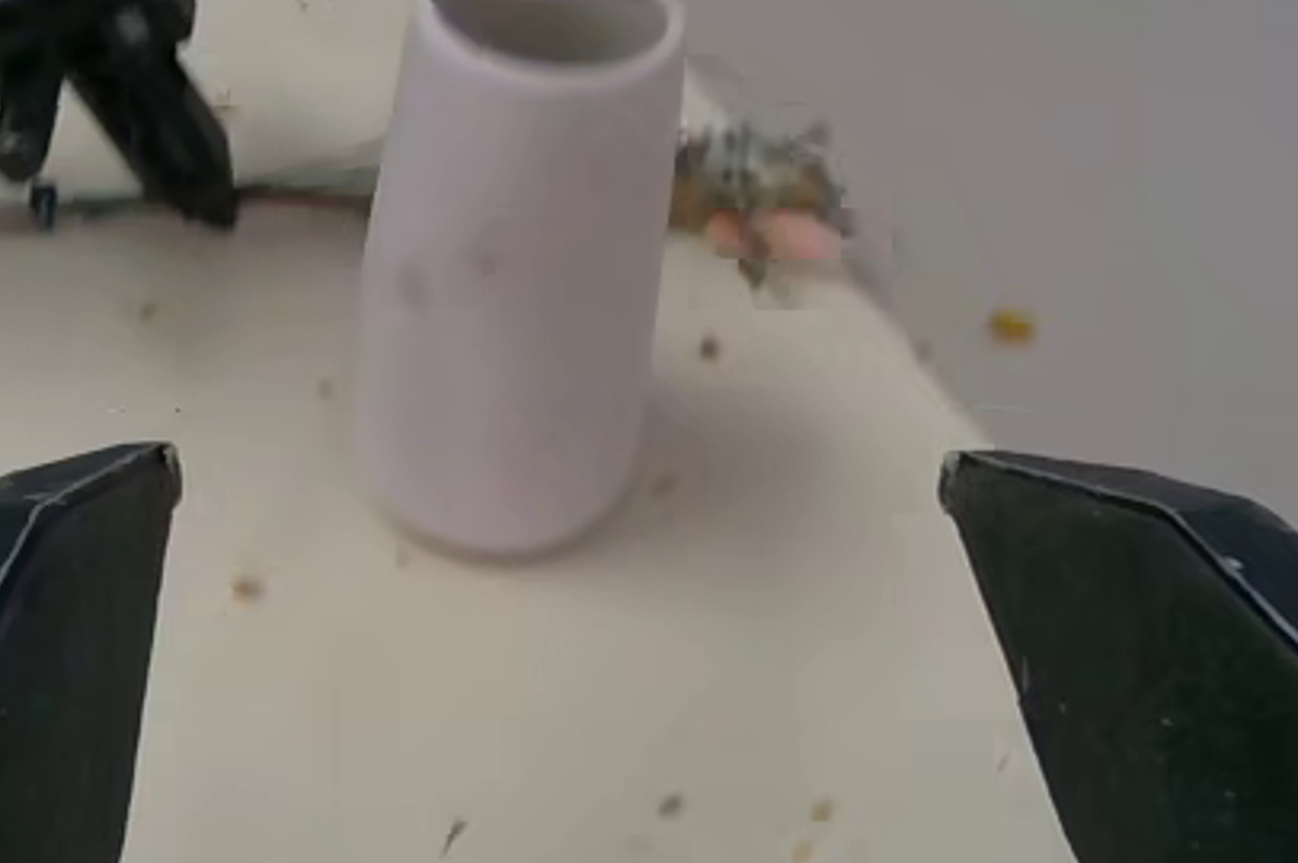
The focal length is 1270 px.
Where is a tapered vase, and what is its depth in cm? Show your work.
Location: (532, 263)
Endpoints: (369, 234), (661, 267)
Size in pixels = √((661 − 369)² + (267 − 234)²) = 294 px
Real size ≈ 6.6 cm
Distance from the camera = focal length × real size / size in pixels = 1270 × 6.6 / 294 = 28.5 cm
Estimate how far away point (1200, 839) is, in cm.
7.2
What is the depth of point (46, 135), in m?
0.357
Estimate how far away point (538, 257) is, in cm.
26.5
